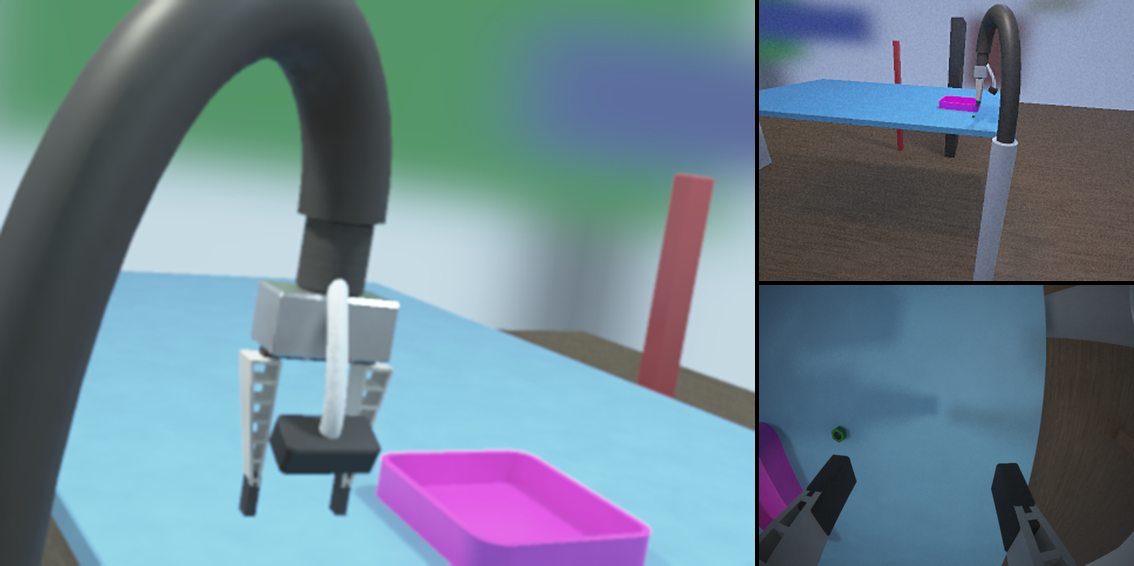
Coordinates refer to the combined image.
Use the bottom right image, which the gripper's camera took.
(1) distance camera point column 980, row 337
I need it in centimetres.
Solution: It's roughly 12.7 cm from the lens.
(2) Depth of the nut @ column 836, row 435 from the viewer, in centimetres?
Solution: I'd estimate 15.6 cm.
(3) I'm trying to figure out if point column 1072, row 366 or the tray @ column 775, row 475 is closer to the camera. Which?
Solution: The tray @ column 775, row 475 is closer to the camera.
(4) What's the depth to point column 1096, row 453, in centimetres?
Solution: Approximately 122.5 cm.
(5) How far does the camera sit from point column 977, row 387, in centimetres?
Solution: 14.4 cm from the camera.
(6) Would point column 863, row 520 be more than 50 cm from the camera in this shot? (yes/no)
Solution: No.
